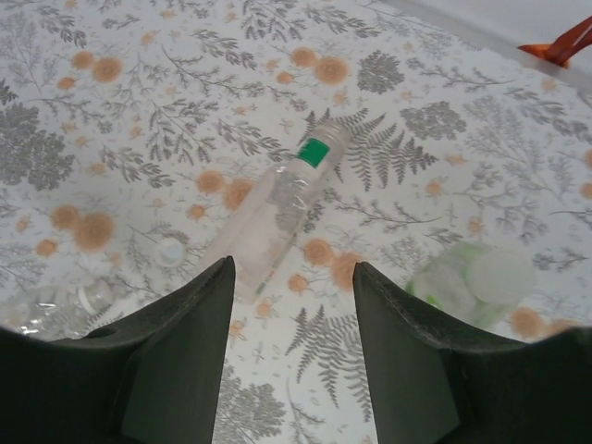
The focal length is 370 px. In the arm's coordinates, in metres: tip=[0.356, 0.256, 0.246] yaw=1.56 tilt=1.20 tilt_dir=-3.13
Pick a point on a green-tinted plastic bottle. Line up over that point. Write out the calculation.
Green-tinted plastic bottle: at (467, 277)
Where the gripper would land: (312, 313)
Error right in the picture ≈ 0.104 m
Error up in the picture ≈ 0.010 m
Picture right, in the arm's axes = (cos(yaw), sin(yaw)) = (cos(1.56), sin(1.56)) = (0.011, 1.000)
Picture up, in the arm's axes = (-sin(yaw), cos(yaw)) = (-1.000, 0.011)
Move = error right × picture right + error up × picture up = 0.104 × (0.011, 1.000) + 0.010 × (-1.000, 0.011) = (-0.009, 0.104) m
Target = tip + move = (0.356, 0.256) + (-0.009, 0.104) = (0.347, 0.360) m
Length of the move = √((-0.009)² + 0.104²) = 0.104 m
Lined up before the move (within 0.02 m)? 0.104 ≥ 0.02, so no
